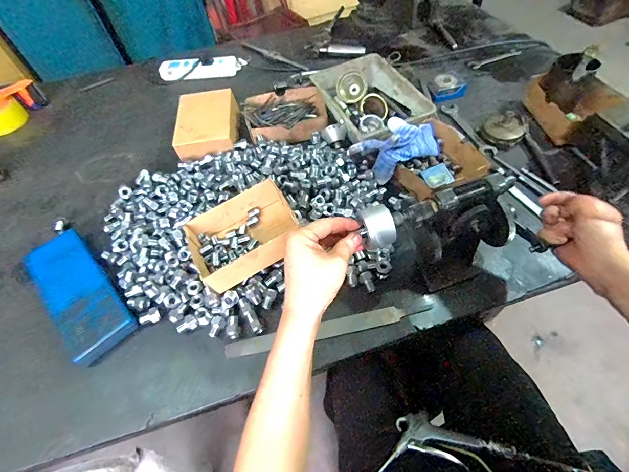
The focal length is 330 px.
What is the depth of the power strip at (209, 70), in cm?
86.9
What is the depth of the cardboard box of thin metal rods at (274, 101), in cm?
70.7
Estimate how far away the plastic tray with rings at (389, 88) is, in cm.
70.0
